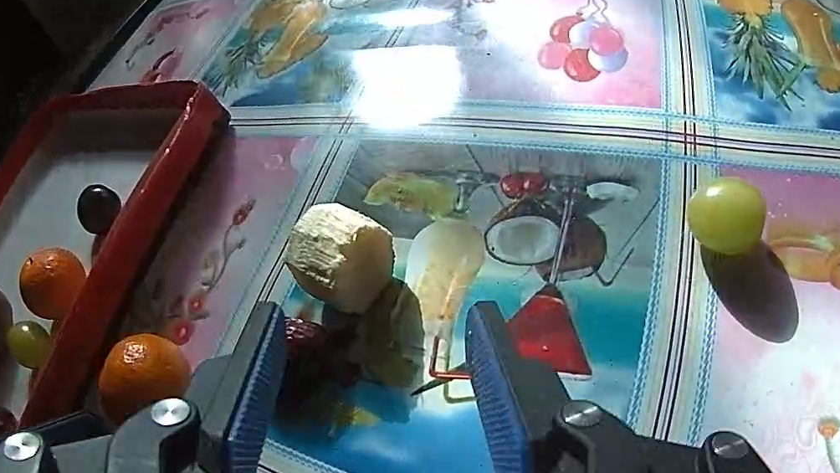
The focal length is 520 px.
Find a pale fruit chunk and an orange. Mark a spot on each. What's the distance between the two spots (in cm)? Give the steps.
Pale fruit chunk: at (338, 254), depth ≈ 15.1 cm
Orange: at (143, 370), depth ≈ 15.1 cm
Offset in the image plane ≈ 7.7 cm
Depth offset = 15.1 − 15.1 = 0.0 cm
Distance = √(offset in the image plane² + depth offset²) = √(7.7² + 0.0²) = 7.7 cm
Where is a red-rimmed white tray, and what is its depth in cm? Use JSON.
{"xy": [138, 140], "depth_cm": 28.6}
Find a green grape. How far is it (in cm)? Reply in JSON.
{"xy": [724, 215], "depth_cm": 12.1}
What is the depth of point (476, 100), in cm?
20.6
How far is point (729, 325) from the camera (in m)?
0.118
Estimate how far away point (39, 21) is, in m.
1.468
